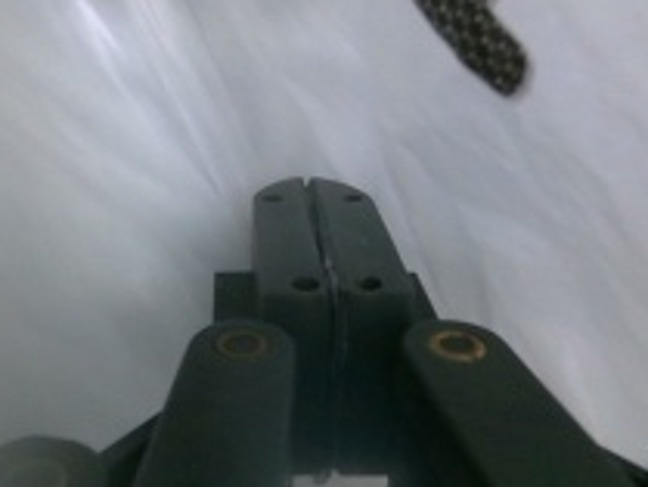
Taking 7.9 cm as the threshold, is the spot at pixel x=469, y=162 beyond it from the camera?

yep

Taking 7 cm as the threshold, is the spot at pixel x=417, y=153 beyond it from the camera?

yep

Taking 6 cm as the threshold, is the spot at pixel x=162, y=218 beyond it from the camera?

yep

Taking 4 cm as the threshold, is the spot at pixel x=324, y=395 beyond it from the camera?

yep

Taking 7 cm as the threshold, is the spot at pixel x=119, y=243 beyond it from the camera?

yep

Taking 8.9 cm as the threshold, is the spot at pixel x=119, y=227 beyond it from the camera?

yep

What's the depth of the spot at pixel x=162, y=203 in this frame?

12.3 cm

Determine the distance from the spot at pixel x=417, y=153 to the spot at pixel x=119, y=243.

6.1 cm

